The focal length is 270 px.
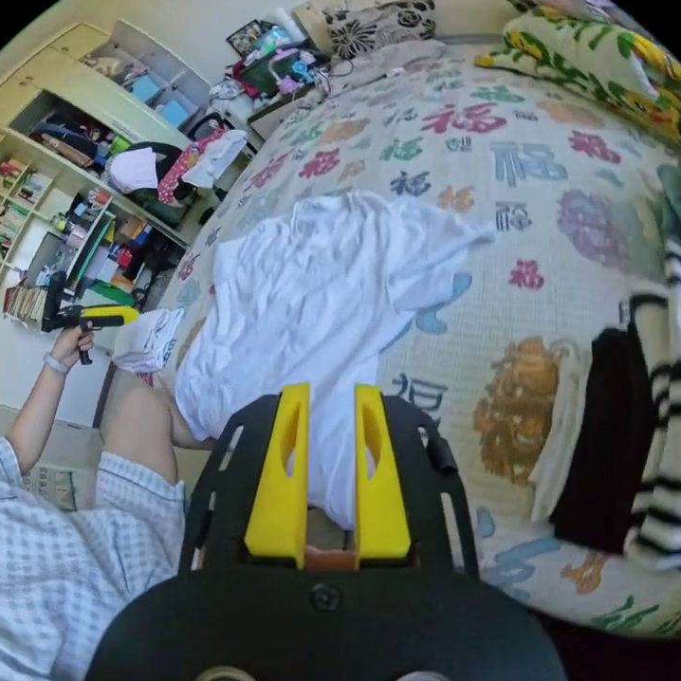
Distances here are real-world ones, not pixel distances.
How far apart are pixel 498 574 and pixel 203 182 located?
59.75 inches

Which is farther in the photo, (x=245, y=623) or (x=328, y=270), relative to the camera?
(x=328, y=270)

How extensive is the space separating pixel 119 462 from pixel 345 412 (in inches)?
17.30

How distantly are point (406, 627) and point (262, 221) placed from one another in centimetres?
68.3

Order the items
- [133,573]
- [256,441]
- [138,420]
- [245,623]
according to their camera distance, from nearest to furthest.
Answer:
[245,623]
[256,441]
[133,573]
[138,420]

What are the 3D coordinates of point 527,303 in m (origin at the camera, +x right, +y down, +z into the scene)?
(0.200, -0.048, 0.249)

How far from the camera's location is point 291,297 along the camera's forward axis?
1.383ft

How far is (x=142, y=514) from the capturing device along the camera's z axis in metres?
0.29

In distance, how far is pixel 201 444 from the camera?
521 mm

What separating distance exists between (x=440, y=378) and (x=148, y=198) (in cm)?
230.5

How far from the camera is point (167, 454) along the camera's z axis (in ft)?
1.38

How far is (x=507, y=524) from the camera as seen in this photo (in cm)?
17.2

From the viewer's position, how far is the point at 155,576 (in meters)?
0.21

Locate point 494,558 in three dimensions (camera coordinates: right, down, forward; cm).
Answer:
(14.7, 19.0, 16.4)

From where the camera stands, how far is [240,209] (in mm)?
701

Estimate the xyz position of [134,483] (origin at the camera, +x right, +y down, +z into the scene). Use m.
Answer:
(-0.362, 0.230, 0.330)

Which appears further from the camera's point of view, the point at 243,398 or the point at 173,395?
the point at 173,395

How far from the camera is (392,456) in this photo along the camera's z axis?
0.250 ft

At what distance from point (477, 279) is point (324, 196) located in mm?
359

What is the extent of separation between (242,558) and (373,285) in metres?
0.34

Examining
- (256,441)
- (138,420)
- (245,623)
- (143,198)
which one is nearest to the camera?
(245,623)

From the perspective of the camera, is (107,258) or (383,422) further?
(107,258)

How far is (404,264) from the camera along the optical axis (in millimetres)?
343
